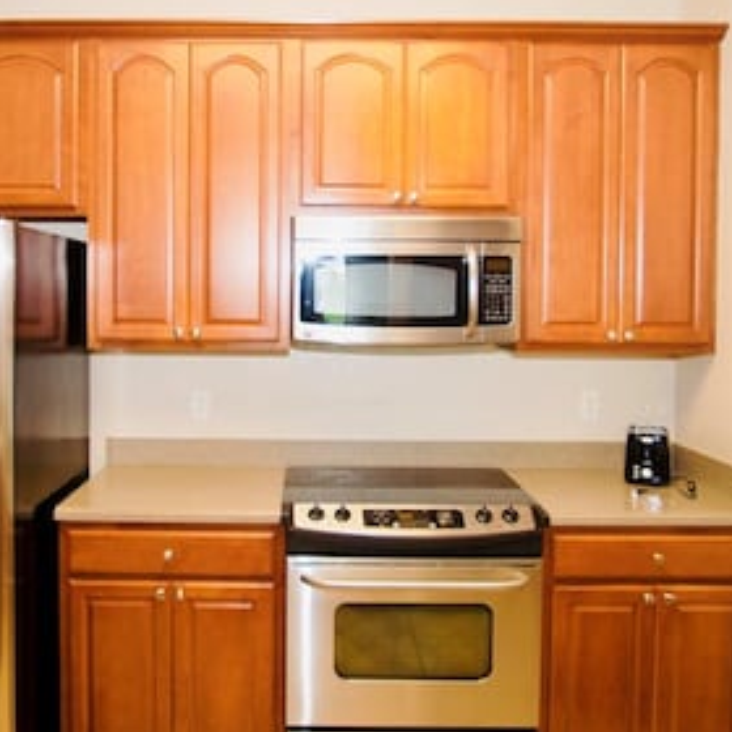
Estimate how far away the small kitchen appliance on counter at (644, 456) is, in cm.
248.0
